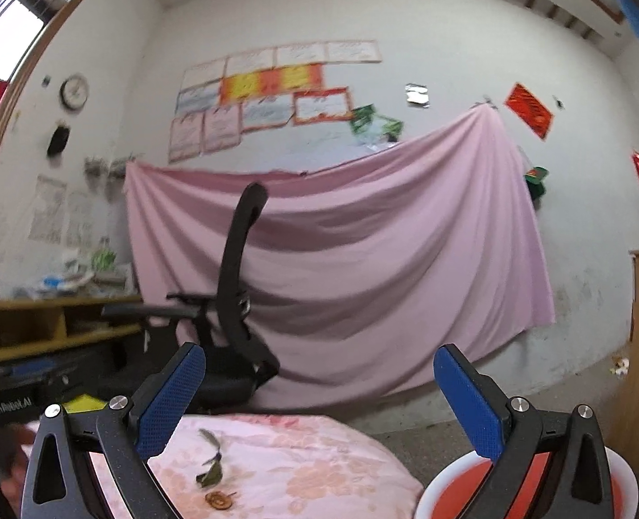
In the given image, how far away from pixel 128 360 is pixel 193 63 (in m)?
1.78

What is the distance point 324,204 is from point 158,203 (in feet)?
2.50

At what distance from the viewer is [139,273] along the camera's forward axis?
1006 mm

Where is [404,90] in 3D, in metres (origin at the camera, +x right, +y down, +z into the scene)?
(0.439, -0.870, 1.166)

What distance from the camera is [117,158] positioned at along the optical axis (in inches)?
48.33

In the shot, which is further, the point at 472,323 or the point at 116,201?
the point at 116,201

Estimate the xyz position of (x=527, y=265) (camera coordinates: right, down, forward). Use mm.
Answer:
(962, 25, 1003)

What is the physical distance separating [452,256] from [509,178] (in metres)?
0.51

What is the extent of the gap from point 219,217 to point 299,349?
62.8 cm

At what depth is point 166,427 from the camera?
0.07 metres

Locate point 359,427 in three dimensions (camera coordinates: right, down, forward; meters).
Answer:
(0.181, 0.754, 1.060)

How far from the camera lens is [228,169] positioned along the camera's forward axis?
1.18 m

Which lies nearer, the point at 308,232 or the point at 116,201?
the point at 308,232

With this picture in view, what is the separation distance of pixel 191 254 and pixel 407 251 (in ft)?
2.91

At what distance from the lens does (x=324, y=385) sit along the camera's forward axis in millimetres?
1004

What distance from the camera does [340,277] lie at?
1046 mm

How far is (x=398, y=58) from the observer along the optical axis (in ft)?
3.89

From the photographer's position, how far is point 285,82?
120.4 centimetres

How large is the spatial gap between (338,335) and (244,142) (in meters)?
0.97

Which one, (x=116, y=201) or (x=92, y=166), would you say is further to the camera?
(x=116, y=201)

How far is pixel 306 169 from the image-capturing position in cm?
115.4
